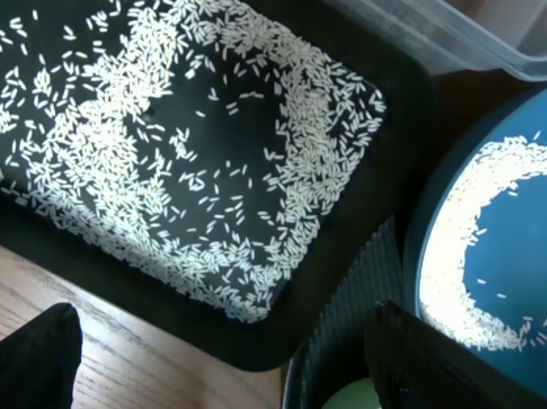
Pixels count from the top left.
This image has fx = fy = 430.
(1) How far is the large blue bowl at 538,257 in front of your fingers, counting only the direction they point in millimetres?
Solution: 146 mm
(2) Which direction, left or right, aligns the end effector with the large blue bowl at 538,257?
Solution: right
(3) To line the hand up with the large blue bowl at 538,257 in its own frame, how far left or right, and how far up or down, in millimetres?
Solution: right by 198 mm, then down by 92 mm
